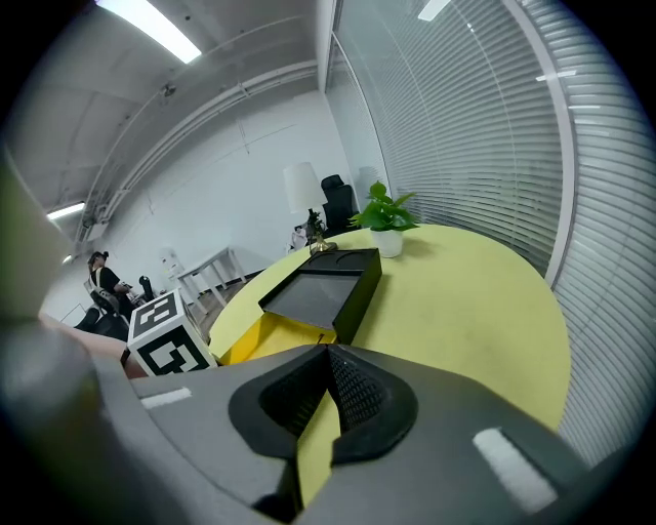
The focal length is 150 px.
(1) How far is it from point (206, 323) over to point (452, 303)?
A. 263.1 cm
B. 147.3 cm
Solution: A. 263.1 cm
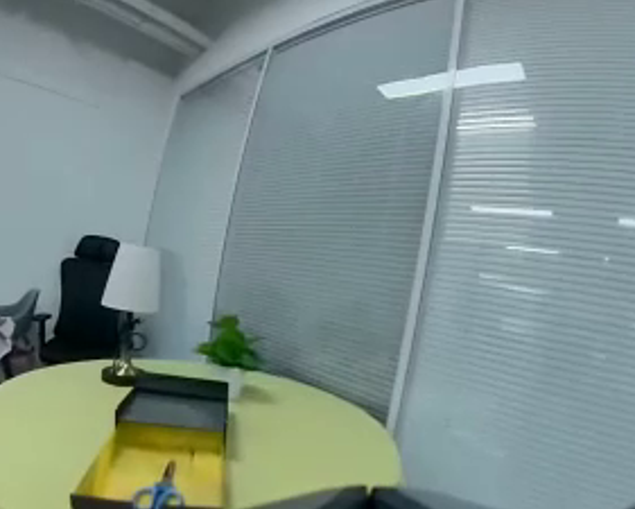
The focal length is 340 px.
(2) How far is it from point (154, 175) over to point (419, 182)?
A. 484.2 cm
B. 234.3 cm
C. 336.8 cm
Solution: B. 234.3 cm
